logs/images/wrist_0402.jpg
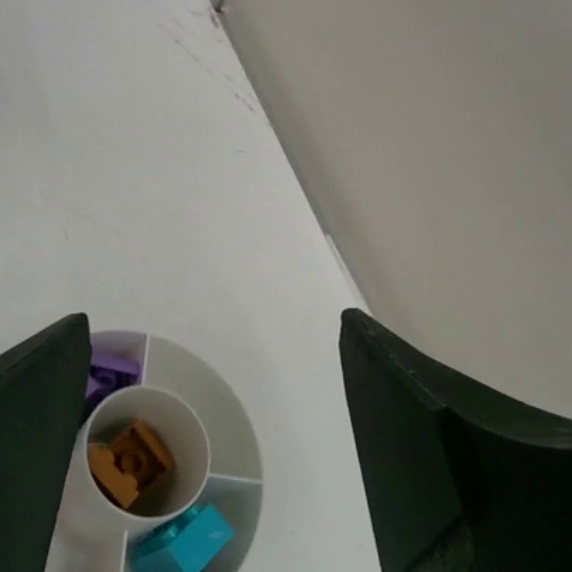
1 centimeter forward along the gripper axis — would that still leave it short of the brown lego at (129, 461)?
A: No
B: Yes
B
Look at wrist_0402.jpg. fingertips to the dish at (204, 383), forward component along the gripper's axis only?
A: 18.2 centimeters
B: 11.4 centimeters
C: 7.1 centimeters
C
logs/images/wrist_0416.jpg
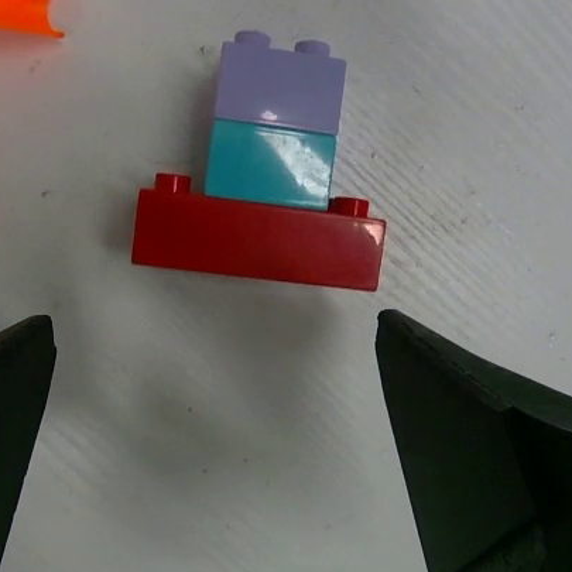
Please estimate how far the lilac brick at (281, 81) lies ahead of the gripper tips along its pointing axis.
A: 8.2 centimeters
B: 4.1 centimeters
B
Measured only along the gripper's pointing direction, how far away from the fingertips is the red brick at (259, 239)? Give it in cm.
1.3 centimeters
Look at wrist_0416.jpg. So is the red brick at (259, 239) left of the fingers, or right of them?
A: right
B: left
A
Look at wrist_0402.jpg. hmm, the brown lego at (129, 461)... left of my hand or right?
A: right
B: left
B
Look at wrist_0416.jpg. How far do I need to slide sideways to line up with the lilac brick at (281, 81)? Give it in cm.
right: 1.7 centimeters
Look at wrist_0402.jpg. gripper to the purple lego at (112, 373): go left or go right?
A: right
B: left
B
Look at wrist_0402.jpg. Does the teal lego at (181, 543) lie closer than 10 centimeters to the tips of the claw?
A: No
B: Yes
A
